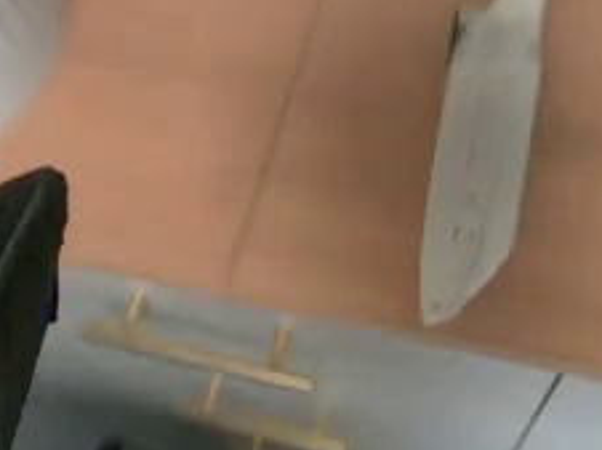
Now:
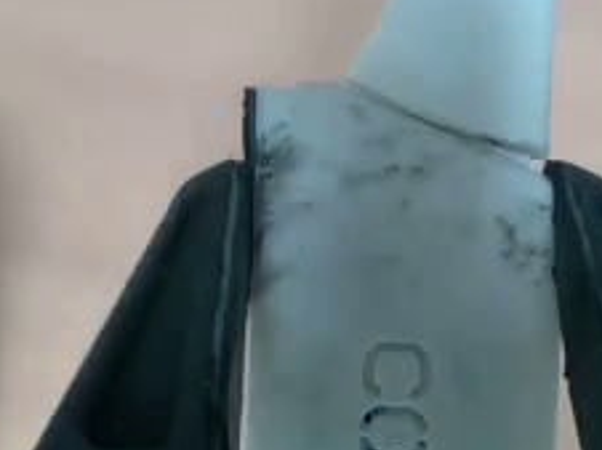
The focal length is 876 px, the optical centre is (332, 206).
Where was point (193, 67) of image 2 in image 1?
out of view
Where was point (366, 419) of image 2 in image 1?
out of view
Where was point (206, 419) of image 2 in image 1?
on the gripper
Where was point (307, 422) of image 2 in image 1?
out of view
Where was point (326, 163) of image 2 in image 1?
out of view
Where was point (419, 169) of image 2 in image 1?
out of view
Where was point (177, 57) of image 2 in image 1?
out of view
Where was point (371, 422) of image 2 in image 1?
out of view
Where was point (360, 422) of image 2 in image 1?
out of view
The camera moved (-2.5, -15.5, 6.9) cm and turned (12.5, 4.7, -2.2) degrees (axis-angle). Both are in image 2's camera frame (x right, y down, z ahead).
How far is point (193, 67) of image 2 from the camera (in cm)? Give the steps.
In image 1: out of view, so can't triangulate
Depth by eye ≈ 54.6 cm
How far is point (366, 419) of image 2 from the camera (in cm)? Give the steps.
In image 1: out of view, so can't triangulate
Depth by eye ≈ 11.4 cm
